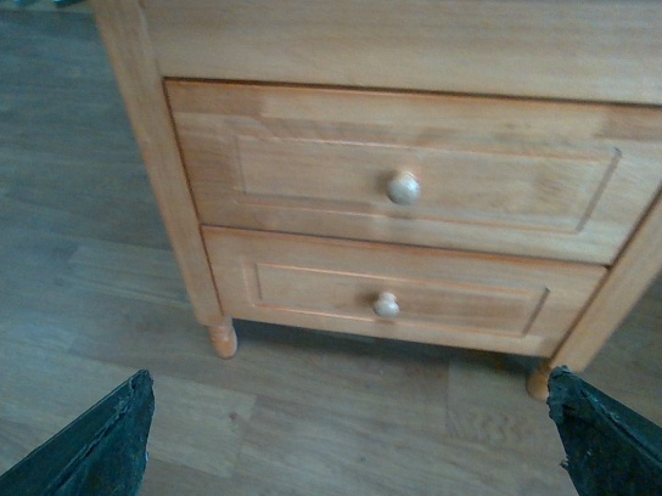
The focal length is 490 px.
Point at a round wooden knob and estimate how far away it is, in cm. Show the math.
Pixel: (403, 189)
Opposite edges: (387, 188), (420, 188)
Span in pixels = 420 − 387 = 33 px
True span ≈ 2.5 cm
Depth = focal length × true span / span in pixels = 490 × 2.5 / 33 = 37.1 cm
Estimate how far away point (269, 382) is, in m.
0.65
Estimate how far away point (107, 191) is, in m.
0.94
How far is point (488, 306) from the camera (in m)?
0.48
